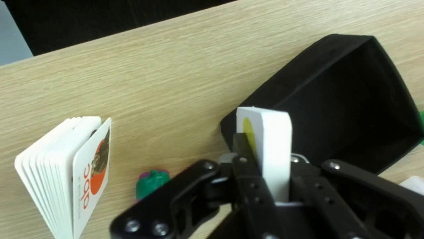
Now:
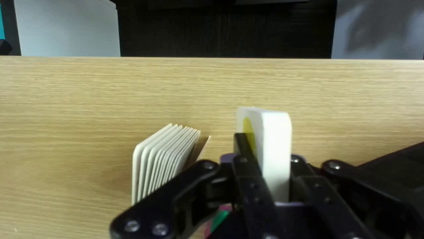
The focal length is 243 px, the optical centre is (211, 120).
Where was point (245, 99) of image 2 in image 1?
[128, 74]
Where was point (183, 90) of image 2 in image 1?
[66, 83]
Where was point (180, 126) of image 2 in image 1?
[77, 118]
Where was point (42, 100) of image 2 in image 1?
out of view
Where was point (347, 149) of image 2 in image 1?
[231, 90]
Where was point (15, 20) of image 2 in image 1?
out of view
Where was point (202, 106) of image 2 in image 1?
[91, 93]
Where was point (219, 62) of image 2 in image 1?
[88, 47]
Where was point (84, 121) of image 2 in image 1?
out of view
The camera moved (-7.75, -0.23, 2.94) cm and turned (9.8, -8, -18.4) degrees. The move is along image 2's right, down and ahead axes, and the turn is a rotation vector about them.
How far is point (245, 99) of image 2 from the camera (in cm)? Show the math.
Same point in image 1: (128, 74)
Lens distortion: small
Corrected for the turn = (128, 74) rotated by (-9.8, 8, 18.4) degrees = (176, 99)
Parallax in x = 176 − 245 = -69 px
Pixels from centre = 176 − 211 = -35 px
Depth = (focal length × move right − pixels from centre × move ahead) ÷ parallax = (243 × (-7.75) − (-35) × 2.94) ÷ (-69) = (-1883.25 − (-102.9)) ÷ (-69) = -1780.35 ÷ (-69) = 25.8 cm
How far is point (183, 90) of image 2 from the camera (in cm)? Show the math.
Same point in image 1: (66, 83)
Lens distortion: small
Corrected for the turn = (66, 83) rotated by (-9.8, 8, 18.4) degrees = (122, 90)
Parallax in x = 122 − 183 = -61 px
Pixels from centre = 122 − 211 = -89 px
Depth = (focal length × move right − pixels from centre × move ahead) ÷ parallax = (243 × (-7.75) − (-89) × 2.94) ÷ (-61) = (-1883.25 − (-261.66)) ÷ (-61) = -1621.59 ÷ (-61) = 26.6 cm
